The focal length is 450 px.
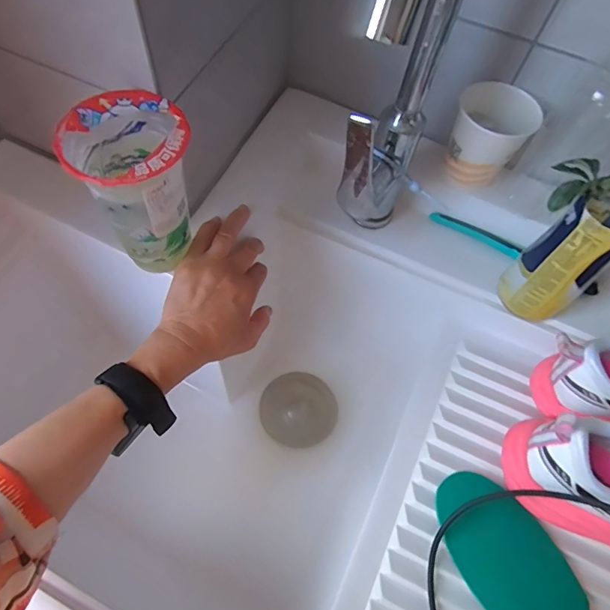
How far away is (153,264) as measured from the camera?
40.4 centimetres

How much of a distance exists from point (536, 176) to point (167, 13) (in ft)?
1.208

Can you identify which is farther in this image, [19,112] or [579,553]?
[19,112]

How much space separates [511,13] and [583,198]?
0.588ft

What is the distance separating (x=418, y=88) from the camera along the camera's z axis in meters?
0.395

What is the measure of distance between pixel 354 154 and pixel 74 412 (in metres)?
0.301

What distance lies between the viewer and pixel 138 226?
0.351 meters

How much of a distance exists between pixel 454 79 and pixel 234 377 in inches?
17.61

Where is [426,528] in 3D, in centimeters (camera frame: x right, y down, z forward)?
(10.6, 19.8, 39.0)

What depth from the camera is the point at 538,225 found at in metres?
0.479

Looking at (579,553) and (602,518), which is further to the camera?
(579,553)

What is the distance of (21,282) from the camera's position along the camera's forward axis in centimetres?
46.5

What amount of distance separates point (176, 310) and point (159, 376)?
0.217 feet

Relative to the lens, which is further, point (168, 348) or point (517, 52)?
point (517, 52)

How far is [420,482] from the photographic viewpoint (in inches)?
16.63

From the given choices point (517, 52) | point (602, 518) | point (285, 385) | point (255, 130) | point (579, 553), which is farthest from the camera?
point (285, 385)

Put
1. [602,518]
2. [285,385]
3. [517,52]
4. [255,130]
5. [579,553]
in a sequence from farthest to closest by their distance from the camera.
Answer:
[285,385]
[255,130]
[517,52]
[579,553]
[602,518]

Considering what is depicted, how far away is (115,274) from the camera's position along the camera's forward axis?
0.542m

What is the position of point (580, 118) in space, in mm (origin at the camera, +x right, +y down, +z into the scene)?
(248, -167, 437)

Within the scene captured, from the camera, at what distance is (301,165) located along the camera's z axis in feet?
1.735

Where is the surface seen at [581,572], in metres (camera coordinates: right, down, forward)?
(0.241, 0.235, 0.392)

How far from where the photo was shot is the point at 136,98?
338 millimetres

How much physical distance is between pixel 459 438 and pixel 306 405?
0.836ft
